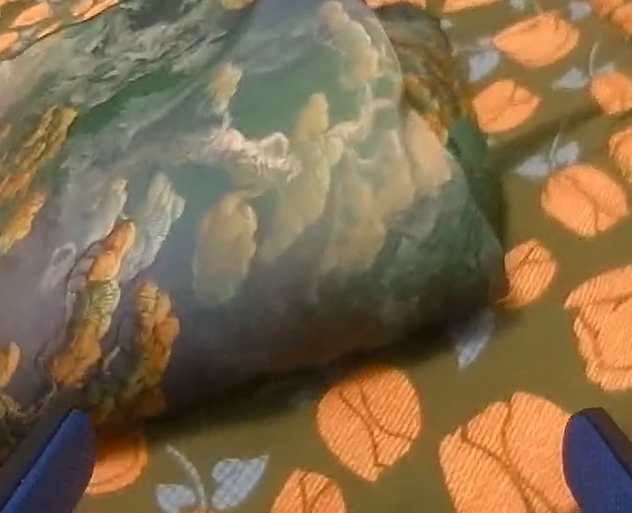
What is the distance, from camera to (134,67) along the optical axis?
255mm

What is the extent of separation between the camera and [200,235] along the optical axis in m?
0.176

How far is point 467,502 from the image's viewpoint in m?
0.165

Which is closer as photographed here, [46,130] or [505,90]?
[46,130]

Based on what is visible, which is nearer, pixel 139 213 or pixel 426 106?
pixel 139 213

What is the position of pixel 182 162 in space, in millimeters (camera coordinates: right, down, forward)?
(-46, -32, 191)

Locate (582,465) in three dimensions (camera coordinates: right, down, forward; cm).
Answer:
(5.3, 4.2, 10.1)

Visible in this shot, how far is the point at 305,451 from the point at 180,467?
0.047 m

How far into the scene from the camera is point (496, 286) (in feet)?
0.589

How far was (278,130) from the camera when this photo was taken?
18.9 cm

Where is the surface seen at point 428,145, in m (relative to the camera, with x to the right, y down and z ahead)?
(0.038, -0.038, 0.190)

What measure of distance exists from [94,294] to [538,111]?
0.215m

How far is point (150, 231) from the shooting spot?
0.594ft

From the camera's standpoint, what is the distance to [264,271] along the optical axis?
0.172 meters

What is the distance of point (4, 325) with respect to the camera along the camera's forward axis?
0.591 feet

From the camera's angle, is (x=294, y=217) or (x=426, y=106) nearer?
(x=294, y=217)

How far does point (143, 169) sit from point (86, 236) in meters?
0.031

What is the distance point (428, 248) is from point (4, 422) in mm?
158

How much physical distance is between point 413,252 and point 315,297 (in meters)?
0.032

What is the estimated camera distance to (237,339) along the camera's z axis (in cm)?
17.3

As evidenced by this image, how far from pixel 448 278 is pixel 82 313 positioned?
4.60 inches

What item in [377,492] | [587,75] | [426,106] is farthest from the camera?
[587,75]

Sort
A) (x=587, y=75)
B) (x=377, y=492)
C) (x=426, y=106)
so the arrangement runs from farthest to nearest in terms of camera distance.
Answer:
(x=587, y=75), (x=426, y=106), (x=377, y=492)
